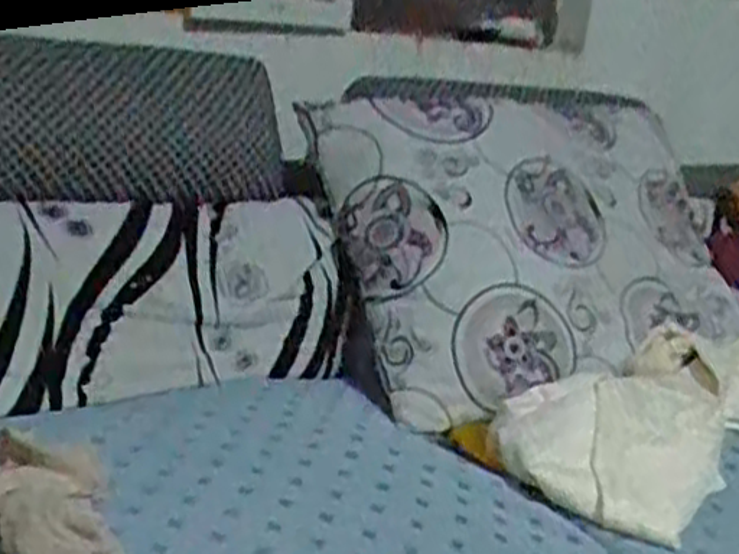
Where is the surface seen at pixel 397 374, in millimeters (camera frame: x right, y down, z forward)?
(39, 137, 1424)

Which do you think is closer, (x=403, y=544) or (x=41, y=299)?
(x=403, y=544)

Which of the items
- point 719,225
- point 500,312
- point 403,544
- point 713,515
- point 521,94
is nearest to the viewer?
point 403,544

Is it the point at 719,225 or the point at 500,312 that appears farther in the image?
the point at 719,225

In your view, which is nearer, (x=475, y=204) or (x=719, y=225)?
(x=475, y=204)

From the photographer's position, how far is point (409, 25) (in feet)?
6.375

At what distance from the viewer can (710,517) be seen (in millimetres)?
1227

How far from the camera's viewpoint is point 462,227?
1.516 metres

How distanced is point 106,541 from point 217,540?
14.1cm

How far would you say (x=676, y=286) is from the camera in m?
1.670

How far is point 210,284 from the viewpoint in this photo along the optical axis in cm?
148.0

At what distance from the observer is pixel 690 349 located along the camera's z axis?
153.4cm

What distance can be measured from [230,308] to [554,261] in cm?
49.6

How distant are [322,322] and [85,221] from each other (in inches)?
15.62

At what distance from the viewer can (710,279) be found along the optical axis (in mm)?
1727

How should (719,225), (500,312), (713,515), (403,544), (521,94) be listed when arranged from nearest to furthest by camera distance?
(403,544), (713,515), (500,312), (521,94), (719,225)

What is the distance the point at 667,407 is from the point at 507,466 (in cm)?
26.3

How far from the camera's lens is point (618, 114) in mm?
1757

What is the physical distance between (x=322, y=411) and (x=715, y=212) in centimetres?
111.6

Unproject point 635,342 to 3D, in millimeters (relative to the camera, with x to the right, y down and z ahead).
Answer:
(408, 101, 1559)

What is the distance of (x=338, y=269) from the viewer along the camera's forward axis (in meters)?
1.562

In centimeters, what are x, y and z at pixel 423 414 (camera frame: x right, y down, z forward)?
(7.5, 19.2, 141.3)

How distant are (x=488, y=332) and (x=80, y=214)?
581mm
